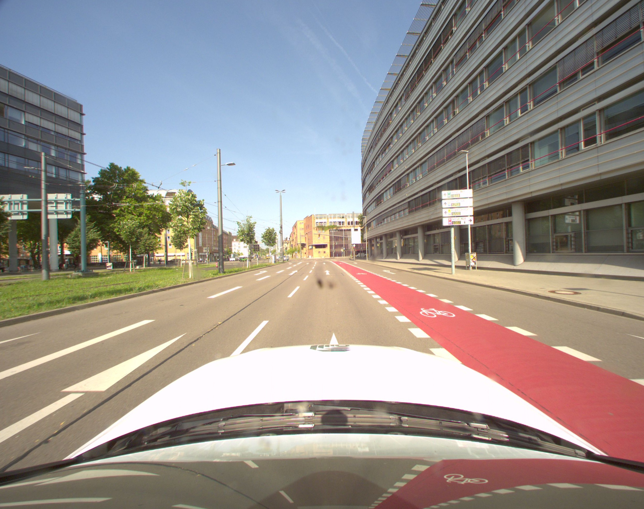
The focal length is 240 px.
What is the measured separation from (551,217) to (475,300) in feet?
34.3

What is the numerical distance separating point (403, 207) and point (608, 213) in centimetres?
1924

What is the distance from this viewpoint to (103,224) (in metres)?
44.3

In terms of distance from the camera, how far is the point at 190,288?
36.2 feet

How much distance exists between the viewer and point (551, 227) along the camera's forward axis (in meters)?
13.5

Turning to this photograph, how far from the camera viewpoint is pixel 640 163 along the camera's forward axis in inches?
364

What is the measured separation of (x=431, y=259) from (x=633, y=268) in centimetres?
1503

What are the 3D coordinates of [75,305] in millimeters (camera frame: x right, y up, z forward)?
(-7237, -1489, 6938)

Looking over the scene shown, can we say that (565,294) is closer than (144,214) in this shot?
Yes

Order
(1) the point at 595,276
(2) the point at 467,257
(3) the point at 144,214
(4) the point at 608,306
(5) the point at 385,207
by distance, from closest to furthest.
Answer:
(4) the point at 608,306 → (1) the point at 595,276 → (2) the point at 467,257 → (5) the point at 385,207 → (3) the point at 144,214

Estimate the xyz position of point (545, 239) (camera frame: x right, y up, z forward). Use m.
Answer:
(12.79, 0.80, 14.04)

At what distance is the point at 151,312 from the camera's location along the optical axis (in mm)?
6528

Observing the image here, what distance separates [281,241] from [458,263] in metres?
34.3

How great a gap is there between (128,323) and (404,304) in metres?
6.97

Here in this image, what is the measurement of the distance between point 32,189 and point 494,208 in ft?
182

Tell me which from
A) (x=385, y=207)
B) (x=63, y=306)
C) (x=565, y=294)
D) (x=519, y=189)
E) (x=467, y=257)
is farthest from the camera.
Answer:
(x=385, y=207)

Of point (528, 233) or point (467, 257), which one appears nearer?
point (528, 233)

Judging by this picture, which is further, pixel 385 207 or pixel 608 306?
pixel 385 207

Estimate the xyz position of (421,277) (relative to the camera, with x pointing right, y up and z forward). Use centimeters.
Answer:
(598, -152, 1516)

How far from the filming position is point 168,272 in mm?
26586

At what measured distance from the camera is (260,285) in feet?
39.3

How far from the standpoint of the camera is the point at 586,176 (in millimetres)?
10790

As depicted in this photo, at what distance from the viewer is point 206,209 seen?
1536 centimetres
